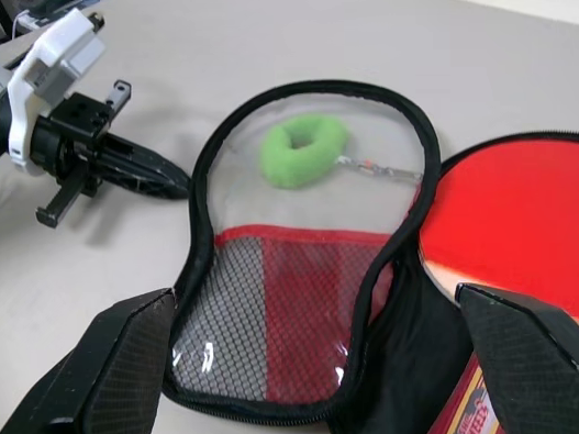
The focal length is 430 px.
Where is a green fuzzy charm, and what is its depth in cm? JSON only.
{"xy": [301, 148], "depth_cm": 34.1}
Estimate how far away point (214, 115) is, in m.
0.395
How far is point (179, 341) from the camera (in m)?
0.256
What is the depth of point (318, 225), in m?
0.298
